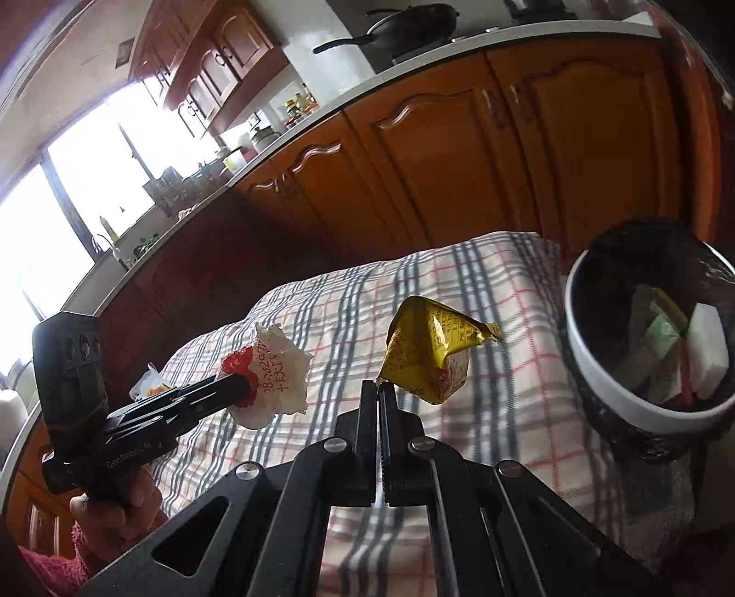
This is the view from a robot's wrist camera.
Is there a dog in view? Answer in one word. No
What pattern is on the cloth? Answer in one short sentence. The cloth has a plaid pattern.
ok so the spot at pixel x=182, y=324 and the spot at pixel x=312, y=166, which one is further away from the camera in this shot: The spot at pixel x=182, y=324.
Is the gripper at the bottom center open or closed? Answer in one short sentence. The gripper at the bottom center is closed.
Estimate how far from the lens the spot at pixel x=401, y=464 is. 74mm.
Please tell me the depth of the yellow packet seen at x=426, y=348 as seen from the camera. 136mm.
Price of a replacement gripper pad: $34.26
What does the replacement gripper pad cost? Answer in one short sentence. The replacement gripper pad costs $34.26.
